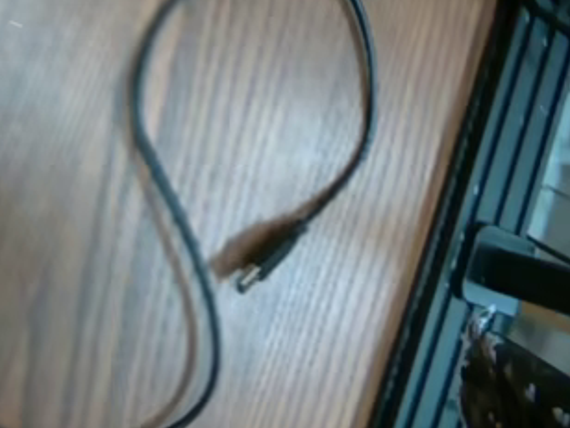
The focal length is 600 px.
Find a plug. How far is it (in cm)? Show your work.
Pixel: (272, 247)
Edge pixels: (237, 284), (301, 219)
Apparent span = √((301 − 237)² + (284 − 219)²) = 91 px
Physical span ≈ 4.5 cm
Distance from the camera = focal length × physical span ÷ apparent span = 600 × 4.5 ÷ 91 = 29.7 cm
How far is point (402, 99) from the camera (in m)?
0.337
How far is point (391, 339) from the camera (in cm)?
34.5
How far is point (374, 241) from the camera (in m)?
0.335
